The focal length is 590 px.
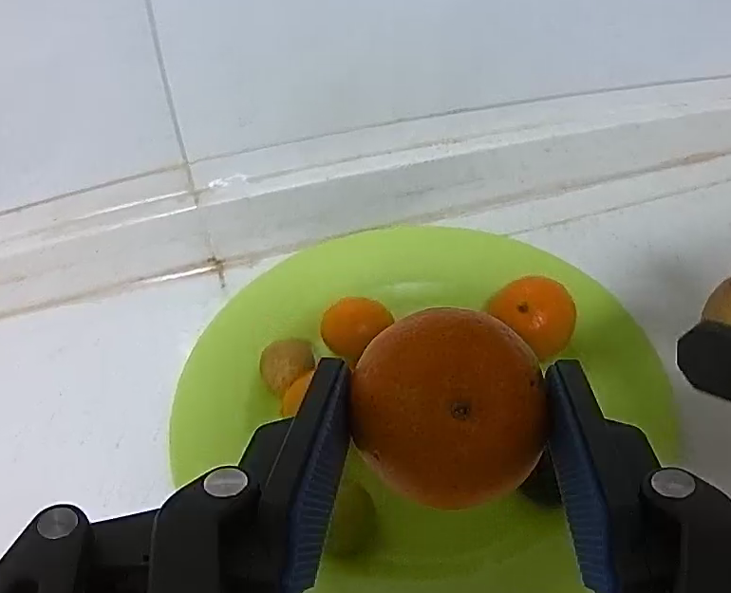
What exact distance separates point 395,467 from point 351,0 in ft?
0.769

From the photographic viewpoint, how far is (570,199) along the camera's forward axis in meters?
0.357

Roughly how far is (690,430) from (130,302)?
30.5cm

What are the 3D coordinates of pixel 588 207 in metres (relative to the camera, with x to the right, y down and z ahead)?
(0.142, -0.056, 0.351)

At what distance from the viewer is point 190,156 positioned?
0.989ft

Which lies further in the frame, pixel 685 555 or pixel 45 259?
pixel 45 259

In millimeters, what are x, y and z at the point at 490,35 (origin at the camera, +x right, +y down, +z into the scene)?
(66, -142, 290)

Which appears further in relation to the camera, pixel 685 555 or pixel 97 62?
pixel 97 62

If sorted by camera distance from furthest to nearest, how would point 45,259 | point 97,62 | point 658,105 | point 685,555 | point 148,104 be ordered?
1. point 658,105
2. point 45,259
3. point 148,104
4. point 97,62
5. point 685,555

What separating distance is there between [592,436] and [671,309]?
0.771 feet

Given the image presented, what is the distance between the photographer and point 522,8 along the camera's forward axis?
0.281 metres

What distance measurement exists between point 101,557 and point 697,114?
41.7 cm

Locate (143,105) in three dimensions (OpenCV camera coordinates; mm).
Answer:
(-116, -93, 273)

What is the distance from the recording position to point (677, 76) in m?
0.338

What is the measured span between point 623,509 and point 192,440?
0.201 metres

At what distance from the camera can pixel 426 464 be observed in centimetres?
10.2

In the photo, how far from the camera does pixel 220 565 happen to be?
6.9cm

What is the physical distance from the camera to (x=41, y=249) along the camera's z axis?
0.989 ft

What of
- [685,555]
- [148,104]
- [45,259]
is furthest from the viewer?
[45,259]

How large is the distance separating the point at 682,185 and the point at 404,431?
1.134 ft

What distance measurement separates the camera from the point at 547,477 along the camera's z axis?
208mm

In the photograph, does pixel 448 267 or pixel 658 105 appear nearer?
pixel 448 267

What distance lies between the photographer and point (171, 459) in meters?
0.231
